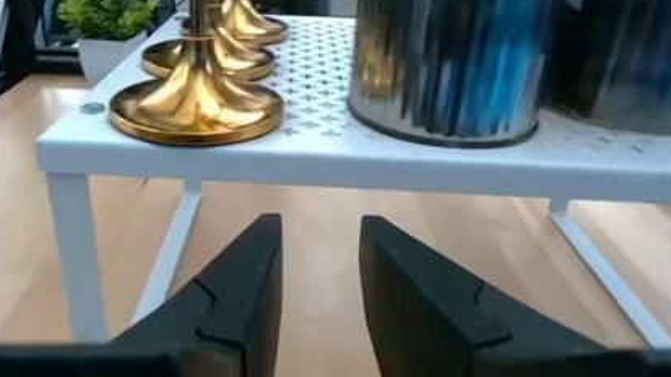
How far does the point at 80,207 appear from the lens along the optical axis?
7.09 inches

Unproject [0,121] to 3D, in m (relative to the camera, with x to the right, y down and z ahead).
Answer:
(-0.365, -0.073, 0.533)

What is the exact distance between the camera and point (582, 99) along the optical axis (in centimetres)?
22.4

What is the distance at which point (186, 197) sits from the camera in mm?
430

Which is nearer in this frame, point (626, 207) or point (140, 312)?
point (140, 312)

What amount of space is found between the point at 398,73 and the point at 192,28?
0.251ft

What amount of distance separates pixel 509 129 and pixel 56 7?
2.229ft

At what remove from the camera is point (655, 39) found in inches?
8.01

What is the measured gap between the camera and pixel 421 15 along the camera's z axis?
175 millimetres

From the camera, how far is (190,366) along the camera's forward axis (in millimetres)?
37

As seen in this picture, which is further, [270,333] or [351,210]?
[351,210]

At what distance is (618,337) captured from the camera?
1.130ft

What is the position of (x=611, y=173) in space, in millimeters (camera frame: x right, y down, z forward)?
(92, -6, 188)

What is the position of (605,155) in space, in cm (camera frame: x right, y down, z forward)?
(9.5, -1.2, 19.8)

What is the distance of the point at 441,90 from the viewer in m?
0.183

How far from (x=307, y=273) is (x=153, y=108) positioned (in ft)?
0.691

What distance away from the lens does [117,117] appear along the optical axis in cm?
17.7

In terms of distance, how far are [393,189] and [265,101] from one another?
0.057m

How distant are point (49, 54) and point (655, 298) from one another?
731mm

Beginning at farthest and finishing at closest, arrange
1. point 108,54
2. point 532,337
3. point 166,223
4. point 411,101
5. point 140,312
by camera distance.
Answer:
point 108,54
point 166,223
point 140,312
point 411,101
point 532,337

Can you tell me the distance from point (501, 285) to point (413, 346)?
0.314 metres

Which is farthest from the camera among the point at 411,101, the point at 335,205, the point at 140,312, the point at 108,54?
the point at 108,54
